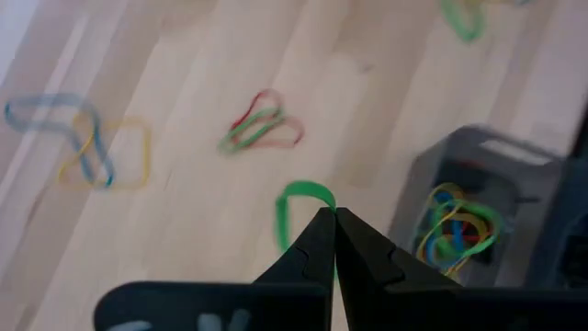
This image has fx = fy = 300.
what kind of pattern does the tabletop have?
wood grain in light and darker strips
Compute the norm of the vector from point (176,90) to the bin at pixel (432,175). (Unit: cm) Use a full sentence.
The estimated distance from the bin at pixel (432,175) to point (176,90) is 27.4 cm.
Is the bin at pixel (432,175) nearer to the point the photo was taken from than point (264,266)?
Yes.
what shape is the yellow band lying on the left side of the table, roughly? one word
rectangular
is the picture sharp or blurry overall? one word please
blurry
